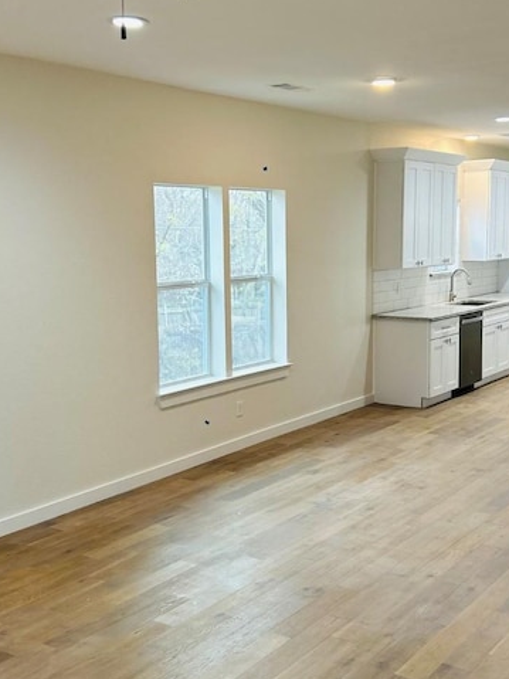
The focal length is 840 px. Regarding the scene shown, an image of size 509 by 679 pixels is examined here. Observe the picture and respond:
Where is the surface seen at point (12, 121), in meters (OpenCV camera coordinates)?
(-1.31, -1.19, 4.58)

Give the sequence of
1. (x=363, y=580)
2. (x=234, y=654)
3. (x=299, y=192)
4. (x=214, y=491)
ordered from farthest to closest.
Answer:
(x=299, y=192) > (x=214, y=491) > (x=363, y=580) > (x=234, y=654)

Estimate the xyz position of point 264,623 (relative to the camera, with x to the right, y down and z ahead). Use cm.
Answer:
(4, 121, 361)

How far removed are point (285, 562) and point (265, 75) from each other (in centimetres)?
292

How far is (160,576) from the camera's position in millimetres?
4130

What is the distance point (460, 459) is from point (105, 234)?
2985mm

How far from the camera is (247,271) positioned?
6.59 meters

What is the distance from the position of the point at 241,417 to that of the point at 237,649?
3.10 meters

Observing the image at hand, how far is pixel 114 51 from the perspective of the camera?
4.44 m

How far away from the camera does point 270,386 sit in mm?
6686

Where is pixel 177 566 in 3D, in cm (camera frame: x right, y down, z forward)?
(-38, 114, 424)

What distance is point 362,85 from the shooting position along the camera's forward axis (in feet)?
18.3

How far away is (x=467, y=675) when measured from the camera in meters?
3.16

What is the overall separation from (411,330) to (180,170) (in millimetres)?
3061

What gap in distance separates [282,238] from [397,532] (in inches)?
112

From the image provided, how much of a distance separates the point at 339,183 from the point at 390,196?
2.25 feet

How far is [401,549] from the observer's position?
14.5ft

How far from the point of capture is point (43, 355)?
485 cm

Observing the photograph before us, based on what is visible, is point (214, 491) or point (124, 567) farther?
point (214, 491)

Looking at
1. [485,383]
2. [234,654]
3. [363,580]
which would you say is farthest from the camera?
[485,383]

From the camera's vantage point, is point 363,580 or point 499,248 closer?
point 363,580

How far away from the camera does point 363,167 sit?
7.70 m

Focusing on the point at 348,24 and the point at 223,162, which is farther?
the point at 223,162
